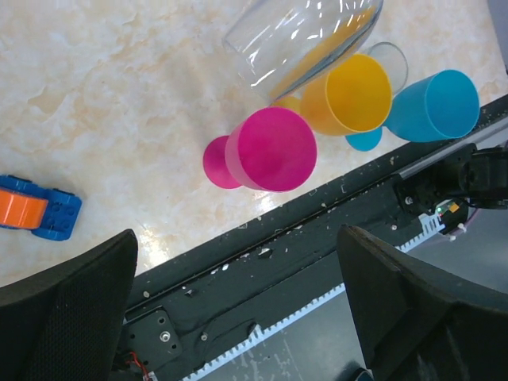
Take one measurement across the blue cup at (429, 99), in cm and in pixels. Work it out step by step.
Actual size ≈ 7.3 cm
Edge pixels: (427, 78), (434, 140)
Apparent size = √((434 − 427)² + (140 − 78)²) = 62 px
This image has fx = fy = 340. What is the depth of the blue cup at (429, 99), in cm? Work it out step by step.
Depth = focal length × actual size / apparent size = 340 × 7.3 / 62 = 40.0 cm
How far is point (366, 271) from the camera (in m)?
0.12
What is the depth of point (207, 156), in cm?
47.3
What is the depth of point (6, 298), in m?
0.07
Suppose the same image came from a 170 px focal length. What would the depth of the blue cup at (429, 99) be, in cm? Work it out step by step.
Depth = focal length × actual size / apparent size = 170 × 7.3 / 62 = 20.0 cm
